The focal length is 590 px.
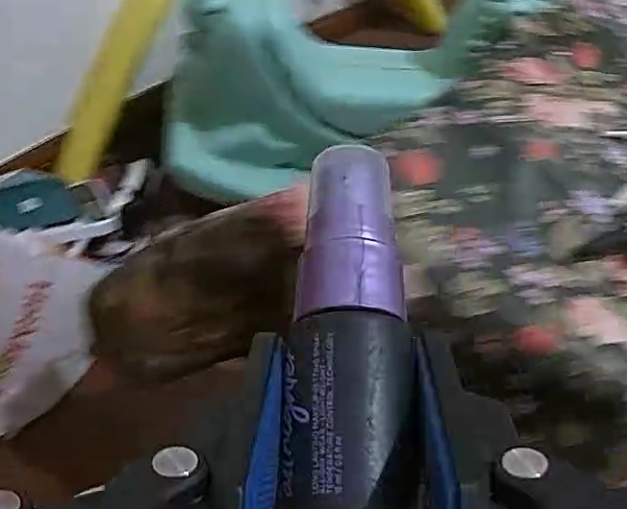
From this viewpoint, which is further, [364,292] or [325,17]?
[325,17]

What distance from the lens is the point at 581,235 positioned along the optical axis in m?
0.342

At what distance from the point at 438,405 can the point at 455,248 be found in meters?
0.233

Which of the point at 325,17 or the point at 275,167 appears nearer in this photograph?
the point at 275,167

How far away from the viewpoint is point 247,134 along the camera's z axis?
32.42 inches

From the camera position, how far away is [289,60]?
760 mm

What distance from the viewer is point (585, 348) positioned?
27.9 centimetres

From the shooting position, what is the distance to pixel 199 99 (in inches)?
31.96

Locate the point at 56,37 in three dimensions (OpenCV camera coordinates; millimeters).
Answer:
(-377, -304, 756)

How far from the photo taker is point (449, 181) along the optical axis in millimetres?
358

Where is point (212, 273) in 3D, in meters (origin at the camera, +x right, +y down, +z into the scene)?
(-0.064, 0.012, 0.369)

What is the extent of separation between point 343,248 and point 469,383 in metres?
0.218

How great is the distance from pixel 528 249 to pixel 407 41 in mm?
1029

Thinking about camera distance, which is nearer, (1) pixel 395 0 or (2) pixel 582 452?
(2) pixel 582 452

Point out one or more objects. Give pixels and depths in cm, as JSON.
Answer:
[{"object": "purple cap", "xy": [351, 249], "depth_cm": 11.8}, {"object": "white bag", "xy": [25, 296], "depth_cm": 61.0}]

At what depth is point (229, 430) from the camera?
9.0 cm

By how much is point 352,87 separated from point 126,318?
20.92 inches

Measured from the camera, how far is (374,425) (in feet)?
0.324
